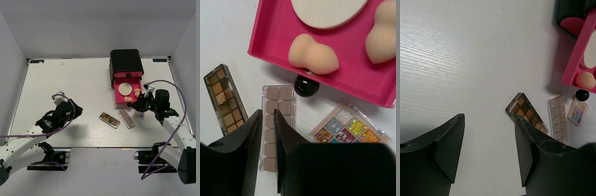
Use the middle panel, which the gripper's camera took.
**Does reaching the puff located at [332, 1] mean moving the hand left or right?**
right

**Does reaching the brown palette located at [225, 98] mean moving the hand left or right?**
left

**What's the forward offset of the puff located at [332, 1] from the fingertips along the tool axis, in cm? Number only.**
10.6

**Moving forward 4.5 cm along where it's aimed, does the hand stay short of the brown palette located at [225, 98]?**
yes

